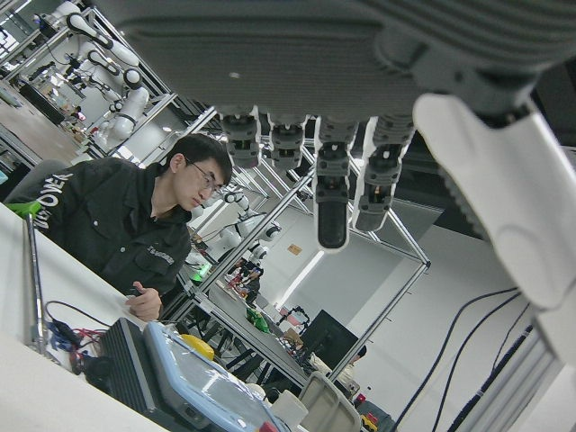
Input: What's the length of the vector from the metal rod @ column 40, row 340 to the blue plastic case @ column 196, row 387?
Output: 20.9 cm
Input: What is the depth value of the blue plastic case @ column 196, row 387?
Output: 57.6 cm
